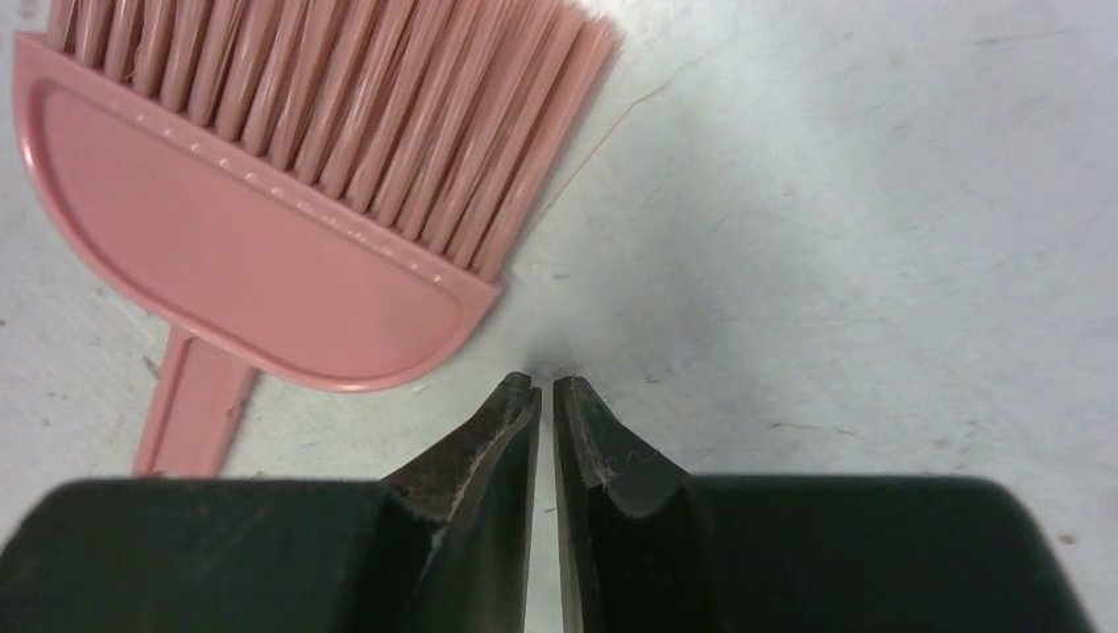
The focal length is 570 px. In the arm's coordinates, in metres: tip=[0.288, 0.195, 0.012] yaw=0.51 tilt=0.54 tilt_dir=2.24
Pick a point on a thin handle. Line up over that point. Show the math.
Thin handle: pixel (207, 376)
Going straight down, the gripper lands at: (545, 375)
Error right in the image ≈ -0.098 m
Error up in the image ≈ -0.005 m
Image right, in the arm's axes = (cos(yaw), sin(yaw)) = (cos(0.51), sin(0.51)) = (0.873, 0.488)
Image up, in the arm's axes = (-sin(yaw), cos(yaw)) = (-0.488, 0.873)
Move = error right · image right + error up · image up = -0.098 · (0.873, 0.488) + (-0.005) · (-0.488, 0.873) = (-0.083, -0.052) m
Goal = tip + move = (0.288, 0.195) + (-0.083, -0.052) = (0.205, 0.143) m
Length of the move = √((-0.083)² + (-0.052)²) = 0.098 m
Lined up to begin with (within 0.02 m)? 0.098 ≥ 0.02, so no
